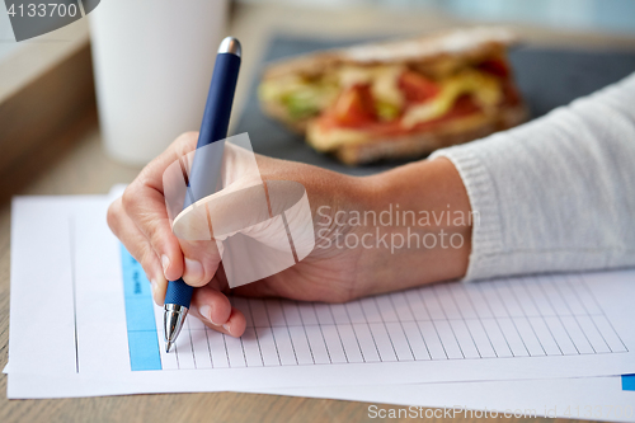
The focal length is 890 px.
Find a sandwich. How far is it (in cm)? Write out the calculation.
Pixel: (398, 94)
Opposite edges: (263, 107), (514, 84)
Apparent span = sqrt((514 - 263)**2 + (107 - 84)**2) = 252 px
True span ~ 16.5 cm
Distance from the camera = focal length * true span / apparent span = 890 * 16.5 / 252 = 58.3 cm
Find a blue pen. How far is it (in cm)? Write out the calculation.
Pixel: (205, 169)
Opposite edges: (167, 349), (230, 37)
Apparent span = sqrt((230 - 167)**2 + (349 - 37)**2) = 318 px
True span ~ 13.3 cm
Distance from the camera = focal length * true span / apparent span = 890 * 13.3 / 318 = 37.2 cm
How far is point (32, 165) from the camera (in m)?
0.502
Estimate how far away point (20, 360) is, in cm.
35.0
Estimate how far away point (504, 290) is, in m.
0.411
